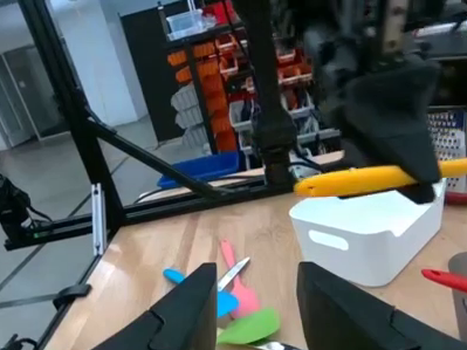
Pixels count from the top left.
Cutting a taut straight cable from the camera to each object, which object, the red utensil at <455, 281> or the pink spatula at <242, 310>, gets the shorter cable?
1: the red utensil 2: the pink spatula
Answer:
1
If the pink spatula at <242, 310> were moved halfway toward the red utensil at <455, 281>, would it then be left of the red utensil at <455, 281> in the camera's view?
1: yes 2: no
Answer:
1
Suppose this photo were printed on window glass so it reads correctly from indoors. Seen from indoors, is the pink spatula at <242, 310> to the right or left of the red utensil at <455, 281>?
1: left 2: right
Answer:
1
